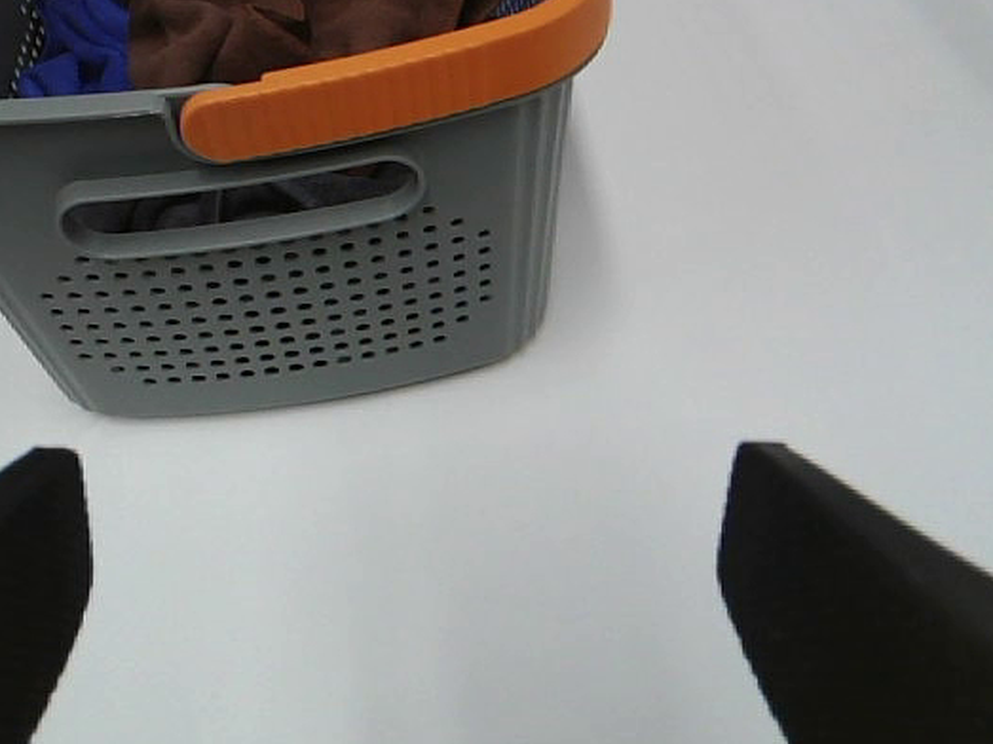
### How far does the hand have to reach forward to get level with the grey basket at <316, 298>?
Looks like 23.3 centimeters.

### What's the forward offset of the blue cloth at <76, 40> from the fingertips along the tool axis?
38.6 centimeters.

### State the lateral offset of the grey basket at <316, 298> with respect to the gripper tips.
Roughly 3.1 centimeters left.

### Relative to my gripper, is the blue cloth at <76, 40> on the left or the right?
Left, as far as I can tell.

